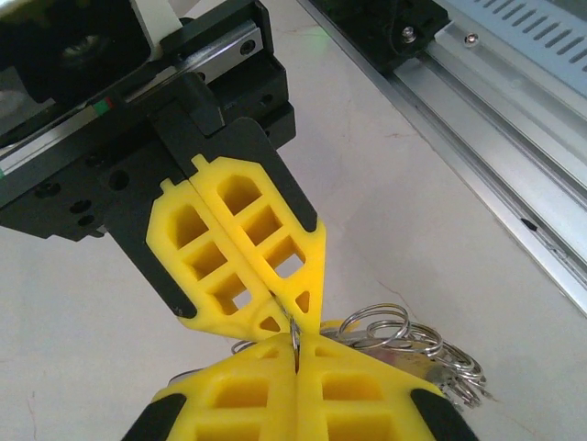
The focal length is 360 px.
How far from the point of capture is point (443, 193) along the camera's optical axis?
0.251 m

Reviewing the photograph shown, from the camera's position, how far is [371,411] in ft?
0.193

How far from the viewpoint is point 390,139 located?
28.7 centimetres

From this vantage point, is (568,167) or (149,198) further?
(568,167)

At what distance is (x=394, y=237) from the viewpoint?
25.6cm

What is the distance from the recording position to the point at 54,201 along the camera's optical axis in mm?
106

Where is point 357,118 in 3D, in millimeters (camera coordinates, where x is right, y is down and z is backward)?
(54, -88, -310)

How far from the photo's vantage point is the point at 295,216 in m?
0.107

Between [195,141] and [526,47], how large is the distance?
27.1cm

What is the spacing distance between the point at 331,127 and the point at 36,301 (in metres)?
0.427

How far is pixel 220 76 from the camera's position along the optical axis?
129mm

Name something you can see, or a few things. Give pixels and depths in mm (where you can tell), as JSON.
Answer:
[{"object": "keyring", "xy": [295, 338]}, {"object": "rail", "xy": [514, 138], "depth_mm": 241}]

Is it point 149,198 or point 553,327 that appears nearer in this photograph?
point 149,198

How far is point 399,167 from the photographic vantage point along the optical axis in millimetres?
274

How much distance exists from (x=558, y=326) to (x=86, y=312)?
42.7 cm

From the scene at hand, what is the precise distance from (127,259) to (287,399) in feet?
1.238

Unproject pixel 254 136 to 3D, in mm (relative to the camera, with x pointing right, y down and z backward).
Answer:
(-11, -24, -105)

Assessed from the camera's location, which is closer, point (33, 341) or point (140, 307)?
point (140, 307)
